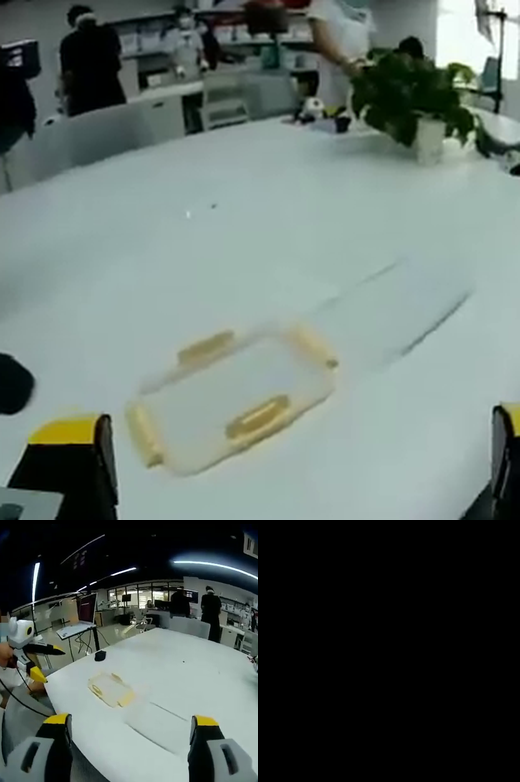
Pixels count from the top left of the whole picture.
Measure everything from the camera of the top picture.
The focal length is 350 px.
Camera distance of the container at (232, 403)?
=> approximately 0.304 m
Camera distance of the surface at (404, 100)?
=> approximately 0.729 m
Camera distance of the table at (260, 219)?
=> approximately 0.596 m
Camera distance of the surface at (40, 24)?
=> approximately 3.138 m
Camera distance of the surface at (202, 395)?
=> approximately 0.314 m
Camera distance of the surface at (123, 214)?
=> approximately 0.661 m
